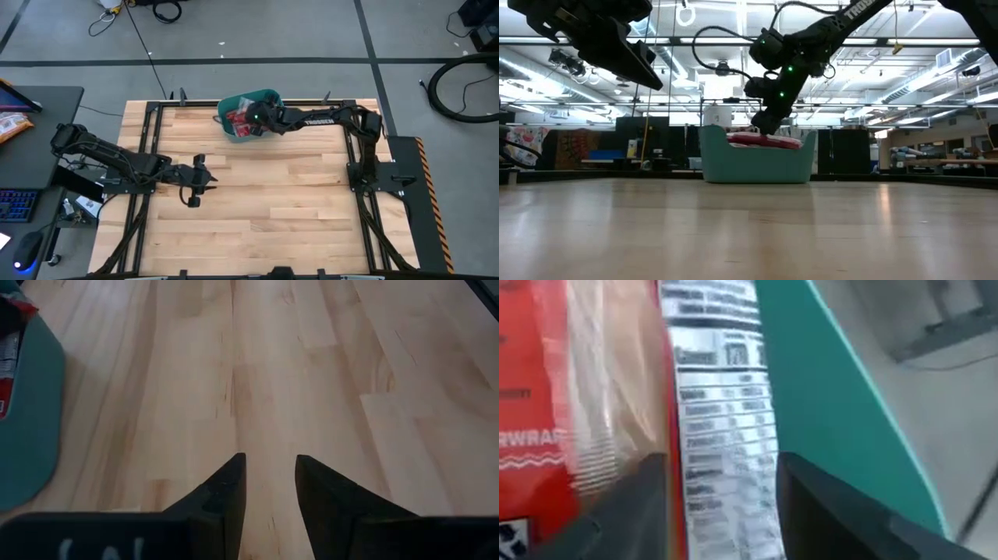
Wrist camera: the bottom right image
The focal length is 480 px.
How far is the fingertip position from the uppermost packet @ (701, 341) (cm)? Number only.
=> 3.7
